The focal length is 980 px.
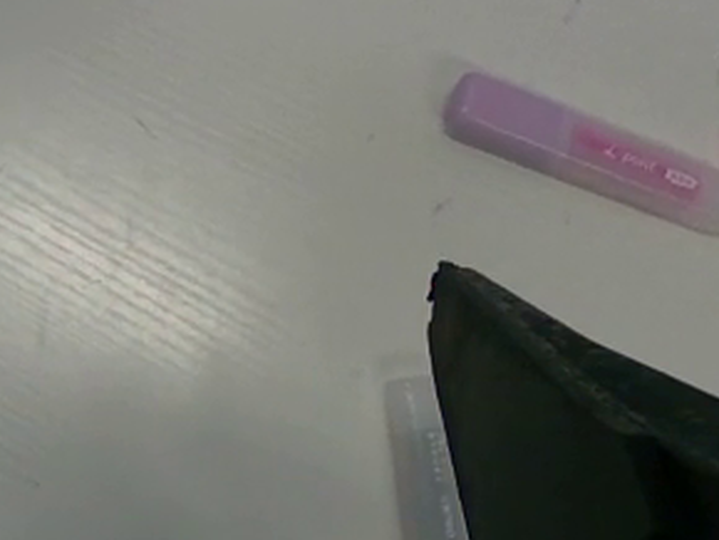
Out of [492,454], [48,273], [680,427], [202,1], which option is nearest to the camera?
[680,427]

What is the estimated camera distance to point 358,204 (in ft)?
1.226

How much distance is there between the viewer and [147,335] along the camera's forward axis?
35.1 cm

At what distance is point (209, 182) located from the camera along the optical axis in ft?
1.186

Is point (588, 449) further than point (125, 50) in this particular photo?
No

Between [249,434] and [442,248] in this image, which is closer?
[249,434]

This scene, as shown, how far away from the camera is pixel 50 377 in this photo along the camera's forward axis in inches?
13.46

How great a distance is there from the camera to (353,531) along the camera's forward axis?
362 mm

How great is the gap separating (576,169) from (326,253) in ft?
0.329

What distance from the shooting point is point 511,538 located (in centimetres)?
11.6

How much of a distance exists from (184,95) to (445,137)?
102 mm

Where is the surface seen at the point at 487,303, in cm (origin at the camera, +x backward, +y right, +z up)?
(-12.6, 1.5, -0.4)

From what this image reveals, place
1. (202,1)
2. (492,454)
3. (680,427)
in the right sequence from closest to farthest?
(680,427) → (492,454) → (202,1)

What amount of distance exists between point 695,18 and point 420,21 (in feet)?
0.378

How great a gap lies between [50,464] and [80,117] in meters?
0.127

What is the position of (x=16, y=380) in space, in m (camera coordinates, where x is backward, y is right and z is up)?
(-0.339, -0.122, -0.040)

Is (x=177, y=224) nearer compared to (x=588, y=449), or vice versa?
(x=588, y=449)

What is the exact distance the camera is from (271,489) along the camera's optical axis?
357 millimetres

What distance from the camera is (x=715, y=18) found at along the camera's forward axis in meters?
0.416

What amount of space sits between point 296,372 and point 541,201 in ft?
0.381

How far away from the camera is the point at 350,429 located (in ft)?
1.197

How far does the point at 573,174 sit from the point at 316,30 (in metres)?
0.113

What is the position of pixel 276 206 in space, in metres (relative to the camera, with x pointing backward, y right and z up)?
(-0.367, -0.032, 0.024)
